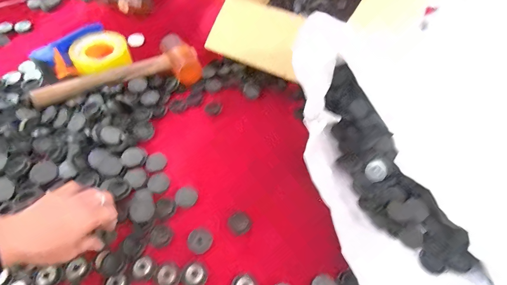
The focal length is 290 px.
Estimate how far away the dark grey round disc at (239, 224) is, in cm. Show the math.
Edge pixels: (233, 213), (246, 232)
Physical span: about 3.2 cm
Span in the image = sqrt((246 - 233)^2 + (232 - 213)^2) = 23 px
Distance = focal length * physical span / span in the image = 290 * 3.2 / 23 = 40.3 cm
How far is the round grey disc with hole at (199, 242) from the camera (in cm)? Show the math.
Edge pixels: (199, 228), (199, 254)
Physical span: about 3.6 cm
Span in the image = 254 - 228 = 26 px
Distance = focal length * physical span / span in the image = 290 * 3.6 / 26 = 40.2 cm
